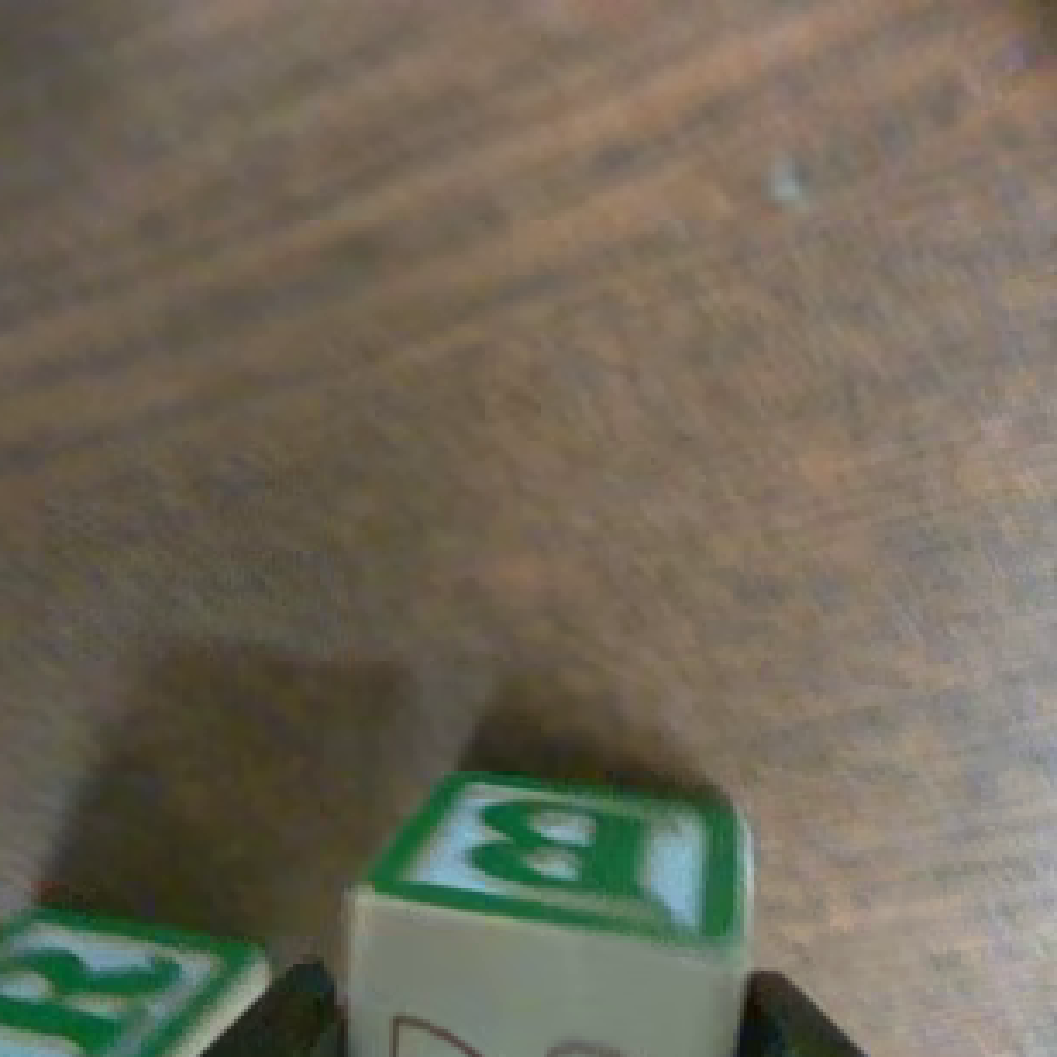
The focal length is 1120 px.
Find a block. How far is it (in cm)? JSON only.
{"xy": [552, 896], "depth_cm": 8.7}
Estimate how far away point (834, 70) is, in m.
0.094
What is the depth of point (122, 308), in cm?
11.1
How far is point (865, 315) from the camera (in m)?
0.097
